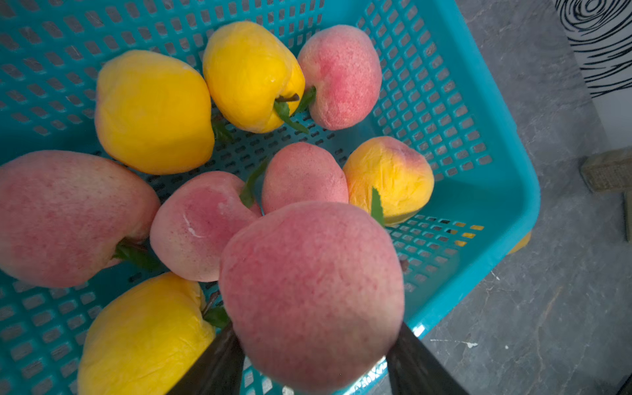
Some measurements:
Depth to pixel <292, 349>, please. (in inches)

2.7

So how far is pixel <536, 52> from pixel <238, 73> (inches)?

18.5

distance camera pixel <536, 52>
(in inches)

13.8

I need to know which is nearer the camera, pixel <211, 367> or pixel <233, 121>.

pixel <211, 367>

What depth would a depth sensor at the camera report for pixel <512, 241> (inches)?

6.1

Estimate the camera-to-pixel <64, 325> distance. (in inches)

5.4

